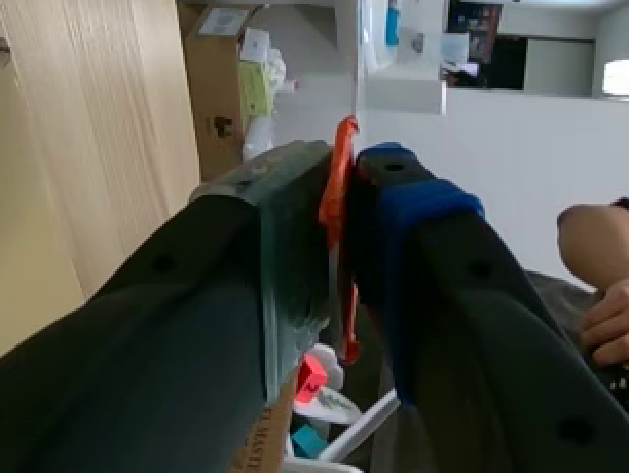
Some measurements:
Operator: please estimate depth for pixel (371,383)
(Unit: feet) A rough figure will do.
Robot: 4
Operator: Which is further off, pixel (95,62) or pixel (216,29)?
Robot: pixel (216,29)
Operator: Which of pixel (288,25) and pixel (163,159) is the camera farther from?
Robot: pixel (288,25)
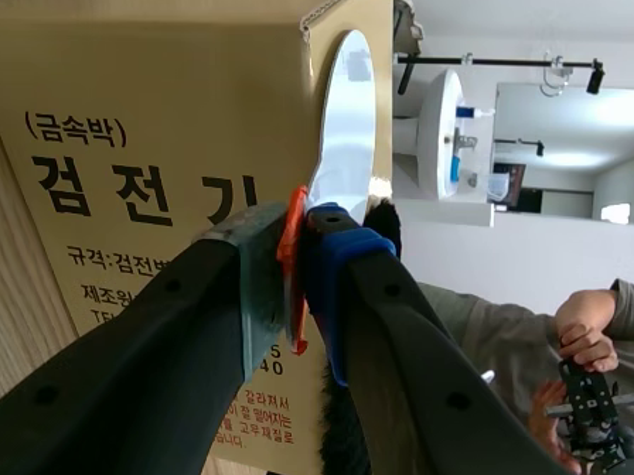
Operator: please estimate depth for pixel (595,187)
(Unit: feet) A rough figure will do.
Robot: 8
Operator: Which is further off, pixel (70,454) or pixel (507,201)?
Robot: pixel (507,201)
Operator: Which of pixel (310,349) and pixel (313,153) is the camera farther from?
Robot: pixel (310,349)
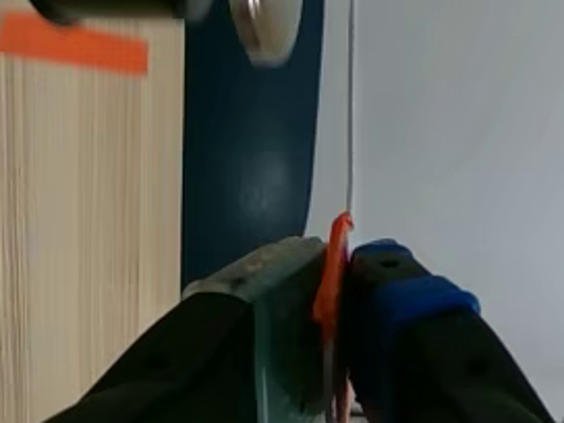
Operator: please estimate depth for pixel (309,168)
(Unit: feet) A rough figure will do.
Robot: 2
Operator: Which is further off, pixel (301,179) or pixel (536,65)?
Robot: pixel (536,65)
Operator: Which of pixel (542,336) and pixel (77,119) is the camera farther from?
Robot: pixel (542,336)
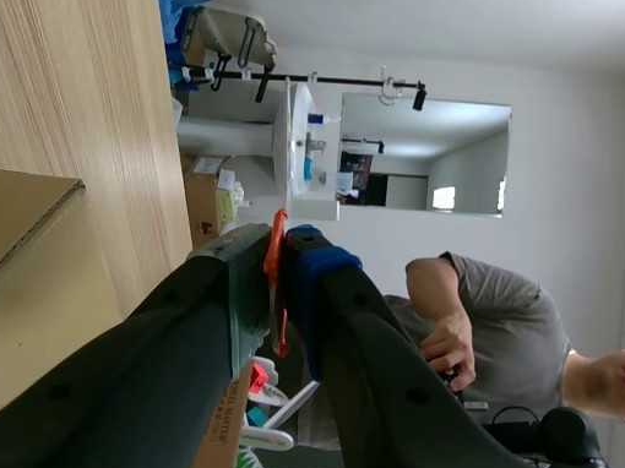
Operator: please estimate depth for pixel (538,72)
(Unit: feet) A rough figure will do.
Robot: 8
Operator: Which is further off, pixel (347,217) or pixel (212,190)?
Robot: pixel (347,217)
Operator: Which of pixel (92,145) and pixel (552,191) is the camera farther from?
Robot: pixel (552,191)
